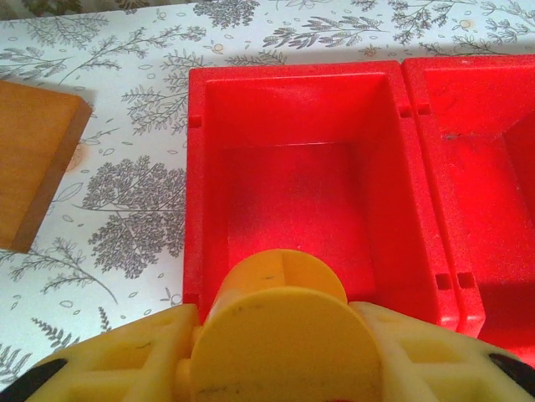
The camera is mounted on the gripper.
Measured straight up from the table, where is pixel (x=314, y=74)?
7.8 centimetres
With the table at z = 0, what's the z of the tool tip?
12.7 centimetres
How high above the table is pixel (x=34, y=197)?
1.6 centimetres
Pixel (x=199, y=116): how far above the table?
7.9 centimetres
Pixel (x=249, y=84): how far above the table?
7.4 centimetres
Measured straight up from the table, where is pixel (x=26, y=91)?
1.9 centimetres
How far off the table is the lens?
22.7 centimetres
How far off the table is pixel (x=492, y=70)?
7.6 centimetres
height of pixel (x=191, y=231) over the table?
7.8 centimetres
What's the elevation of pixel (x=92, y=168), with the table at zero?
0.0 centimetres
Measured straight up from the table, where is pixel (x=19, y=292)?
0.0 centimetres
